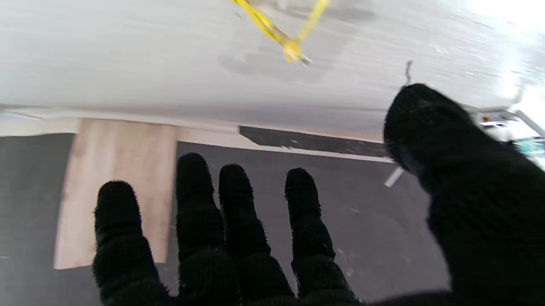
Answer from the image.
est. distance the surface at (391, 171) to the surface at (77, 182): 84.2 cm.
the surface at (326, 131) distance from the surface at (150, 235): 53.1 cm.
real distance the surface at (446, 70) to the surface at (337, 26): 21.2 cm.
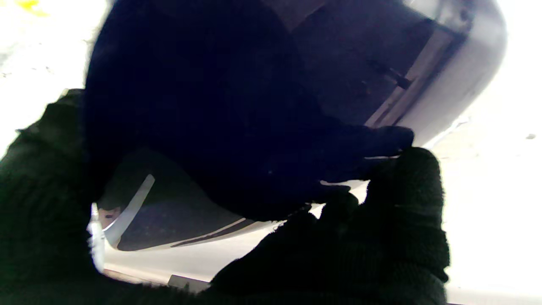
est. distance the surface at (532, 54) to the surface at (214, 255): 39.0 cm.
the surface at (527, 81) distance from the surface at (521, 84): 0.2 cm.
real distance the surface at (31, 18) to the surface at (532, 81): 23.6 cm.
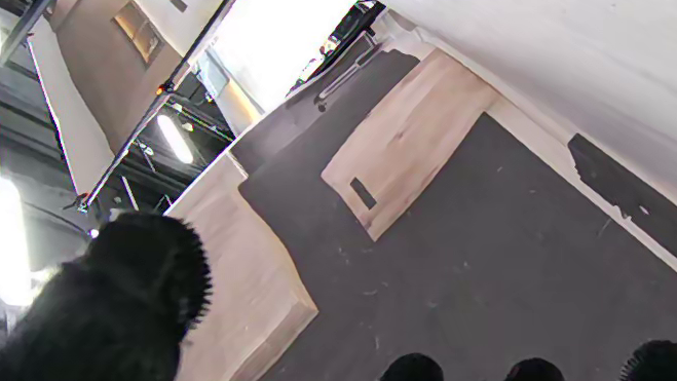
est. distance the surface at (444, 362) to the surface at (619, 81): 45.7 cm.
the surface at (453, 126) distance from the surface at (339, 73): 34.9 cm.
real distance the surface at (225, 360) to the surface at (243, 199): 34.8 cm.
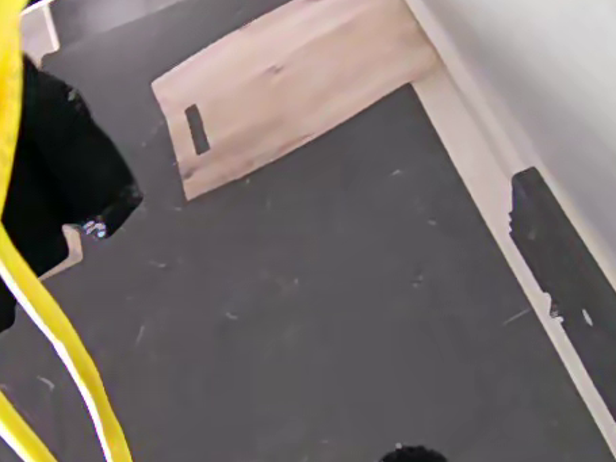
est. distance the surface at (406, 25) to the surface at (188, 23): 31.4 cm.
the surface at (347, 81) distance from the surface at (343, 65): 2.5 cm.
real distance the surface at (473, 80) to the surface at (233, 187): 27.0 cm.
